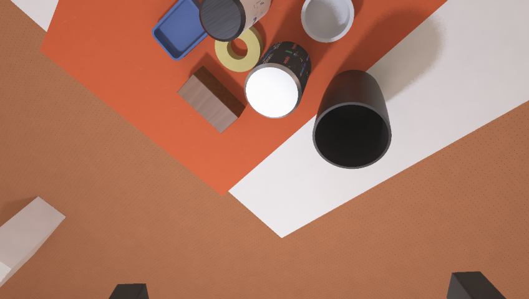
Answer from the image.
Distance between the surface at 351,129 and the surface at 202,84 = 0.235 metres
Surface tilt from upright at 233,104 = 0°
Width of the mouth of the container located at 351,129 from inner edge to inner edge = 0.086 metres
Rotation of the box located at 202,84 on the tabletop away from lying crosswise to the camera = 44°
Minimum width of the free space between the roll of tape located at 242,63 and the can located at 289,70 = 0.004 metres
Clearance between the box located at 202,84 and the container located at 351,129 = 0.129 metres
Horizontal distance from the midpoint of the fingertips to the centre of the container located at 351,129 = 0.104 metres
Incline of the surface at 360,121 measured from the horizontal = 84°
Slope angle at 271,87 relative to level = 0°
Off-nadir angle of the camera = 35°
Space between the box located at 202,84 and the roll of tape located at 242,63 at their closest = 0.035 metres
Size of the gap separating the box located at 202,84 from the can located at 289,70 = 0.064 metres
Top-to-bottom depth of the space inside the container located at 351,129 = 0.126 metres
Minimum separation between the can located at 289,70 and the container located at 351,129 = 0.026 metres
